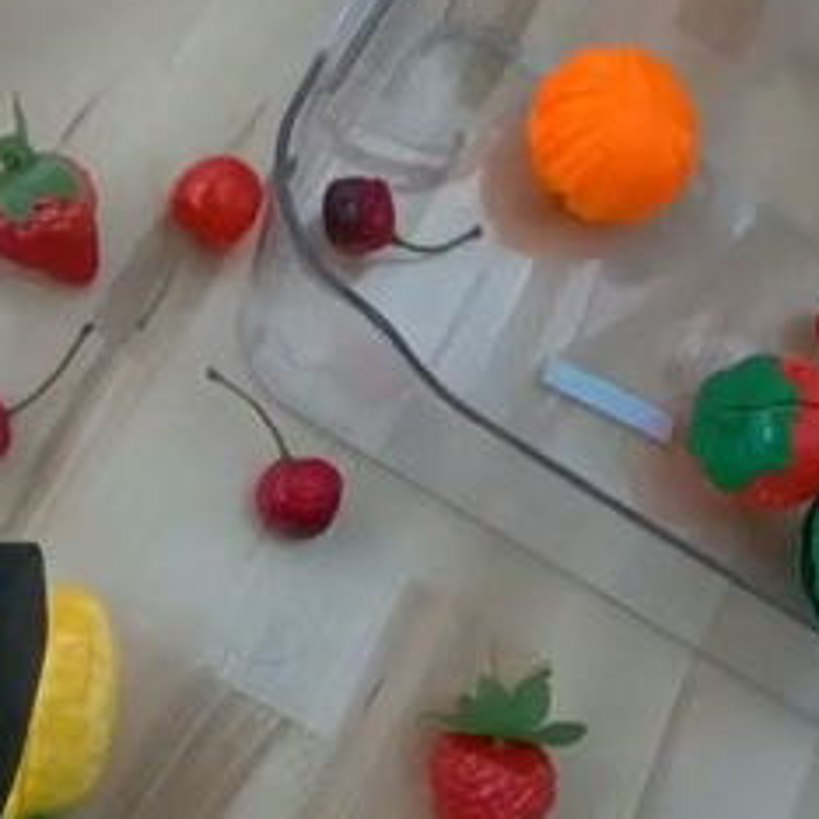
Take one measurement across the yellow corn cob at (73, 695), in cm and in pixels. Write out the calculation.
Real size ~ 4.9 cm
Opposite edges: (49, 815), (94, 595)
Size in the image = sqrt((94 - 49)**2 + (815 - 595)**2) = 225 px
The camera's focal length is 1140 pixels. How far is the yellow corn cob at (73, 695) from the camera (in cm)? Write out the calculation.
Depth = focal length * real size / size in the image = 1140 * 4.9 / 225 = 24.8 cm
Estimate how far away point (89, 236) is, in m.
0.302
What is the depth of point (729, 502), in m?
0.367
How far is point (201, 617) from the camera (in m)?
0.306
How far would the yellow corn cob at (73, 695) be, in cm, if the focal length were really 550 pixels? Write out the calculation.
Depth = focal length * real size / size in the image = 550 * 4.9 / 225 = 12.0 cm
